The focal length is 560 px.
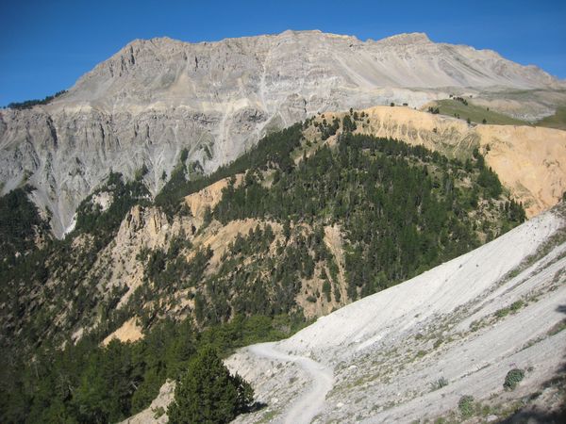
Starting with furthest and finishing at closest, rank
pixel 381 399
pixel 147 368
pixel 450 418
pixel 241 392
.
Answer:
1. pixel 147 368
2. pixel 241 392
3. pixel 381 399
4. pixel 450 418

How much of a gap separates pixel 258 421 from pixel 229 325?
4195cm

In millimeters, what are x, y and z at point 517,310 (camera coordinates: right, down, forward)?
(13270, 5580, 31953)

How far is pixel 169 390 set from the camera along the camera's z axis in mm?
60688

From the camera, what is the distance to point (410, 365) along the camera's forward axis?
33156 millimetres

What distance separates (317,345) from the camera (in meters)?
59.7

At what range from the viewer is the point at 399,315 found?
177ft

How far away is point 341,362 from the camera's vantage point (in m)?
48.0

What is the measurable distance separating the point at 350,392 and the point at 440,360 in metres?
6.91

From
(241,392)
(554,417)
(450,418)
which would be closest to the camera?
(554,417)

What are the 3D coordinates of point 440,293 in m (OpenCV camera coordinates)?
(14.50, 7.54, 52.12)

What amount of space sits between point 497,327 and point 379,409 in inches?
327

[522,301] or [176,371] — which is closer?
[522,301]

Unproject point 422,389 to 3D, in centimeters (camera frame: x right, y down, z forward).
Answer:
(659, 842, 2673)

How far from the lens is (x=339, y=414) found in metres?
30.7

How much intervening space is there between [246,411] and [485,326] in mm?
19697

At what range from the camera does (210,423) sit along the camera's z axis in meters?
39.5

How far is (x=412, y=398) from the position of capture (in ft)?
85.8

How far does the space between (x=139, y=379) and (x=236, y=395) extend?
38.1 meters

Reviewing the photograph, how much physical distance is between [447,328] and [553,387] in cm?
1978

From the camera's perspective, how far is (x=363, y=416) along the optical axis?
27.3 metres
